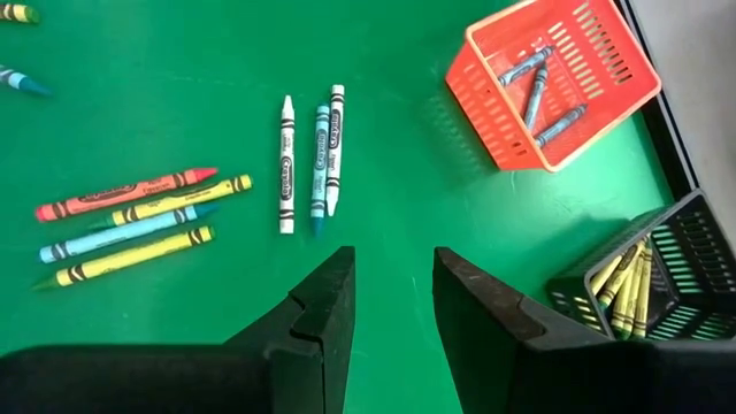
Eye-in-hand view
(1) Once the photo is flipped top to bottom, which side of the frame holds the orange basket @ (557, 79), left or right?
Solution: Right
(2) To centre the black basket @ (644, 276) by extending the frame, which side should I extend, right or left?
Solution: Right
